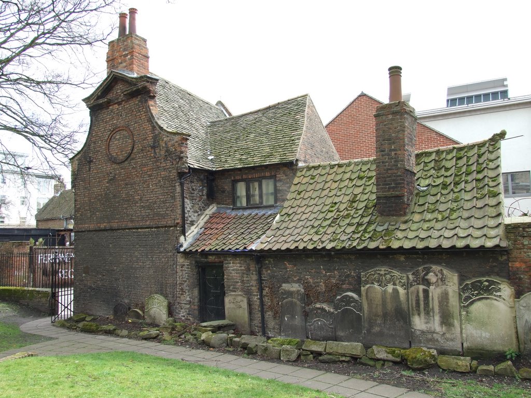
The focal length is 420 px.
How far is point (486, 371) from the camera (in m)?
7.500
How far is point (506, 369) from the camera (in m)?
7.352
